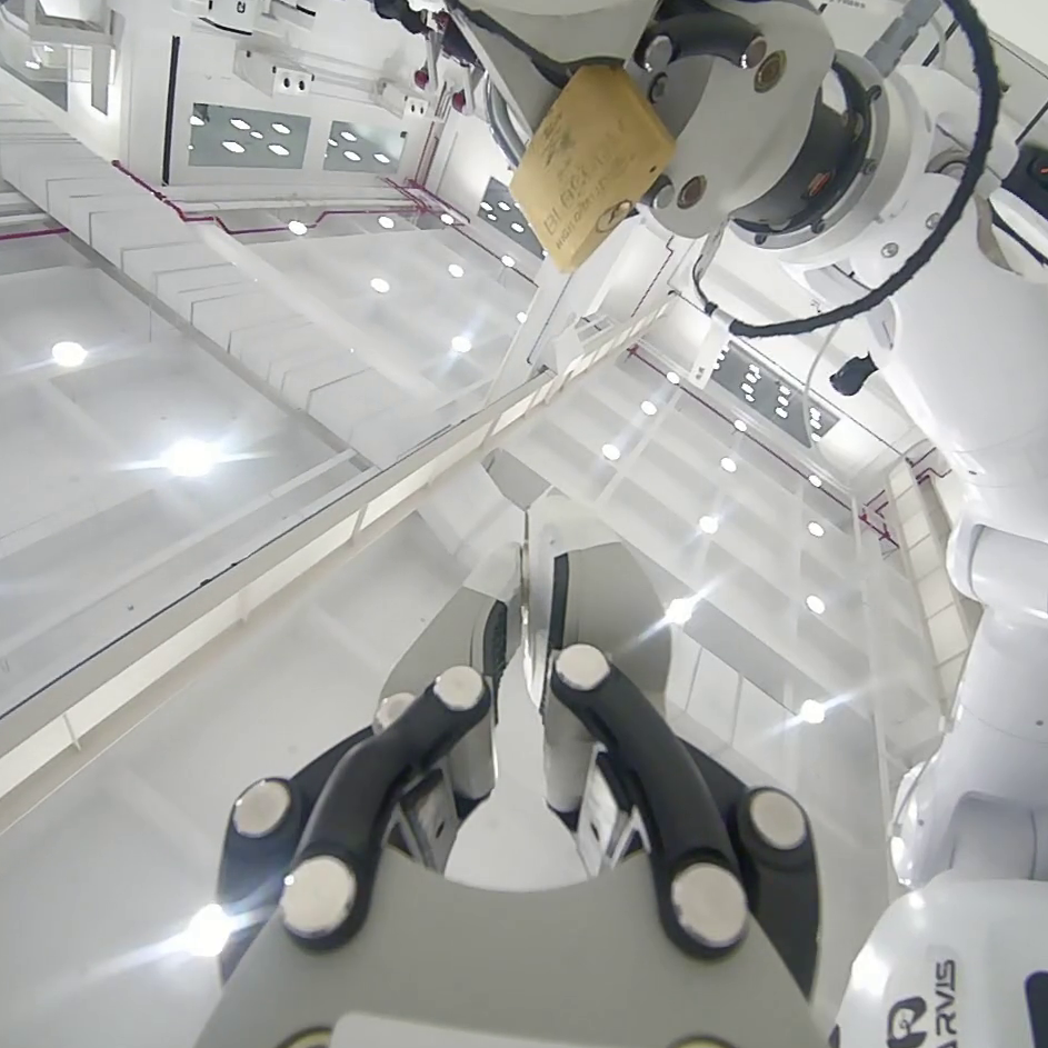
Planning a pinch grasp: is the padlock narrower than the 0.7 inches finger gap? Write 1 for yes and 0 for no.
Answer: 0
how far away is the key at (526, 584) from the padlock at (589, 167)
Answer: Around 4.2 inches
